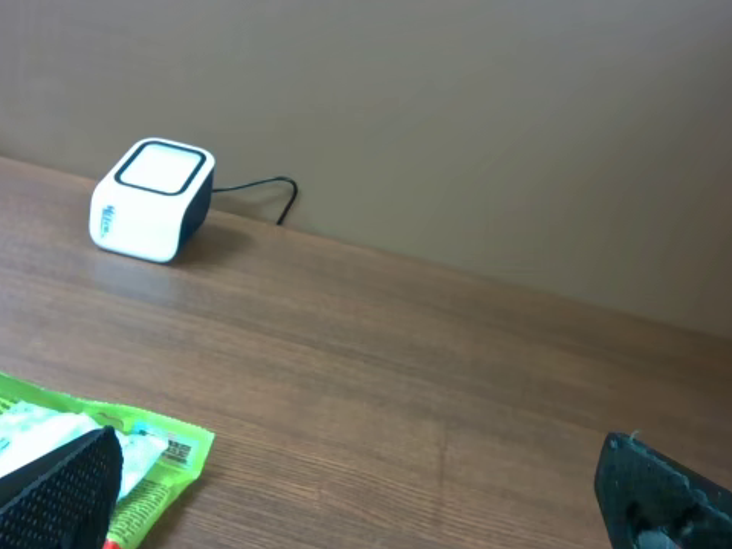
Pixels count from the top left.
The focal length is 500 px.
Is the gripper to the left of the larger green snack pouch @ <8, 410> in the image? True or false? false
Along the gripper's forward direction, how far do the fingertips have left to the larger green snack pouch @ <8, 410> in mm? approx. 129 millimeters
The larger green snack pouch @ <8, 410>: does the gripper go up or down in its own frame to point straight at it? down
